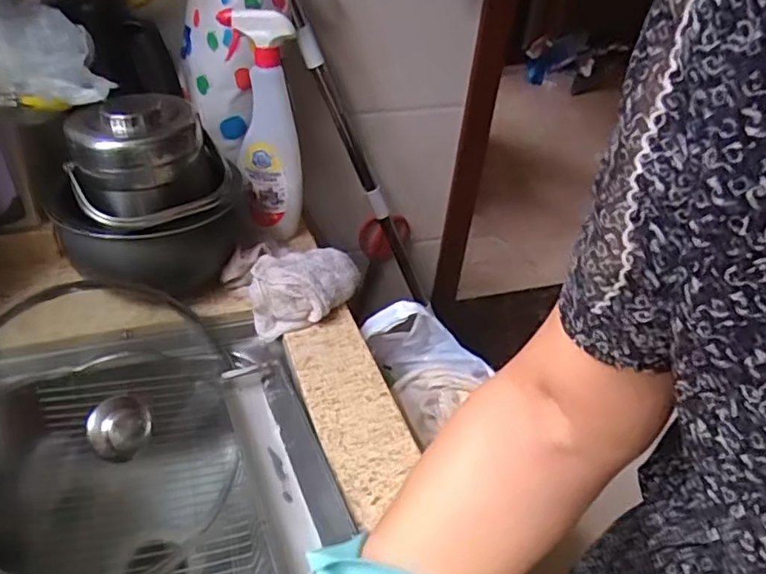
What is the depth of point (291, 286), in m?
0.700
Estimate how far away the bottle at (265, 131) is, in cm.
78.4
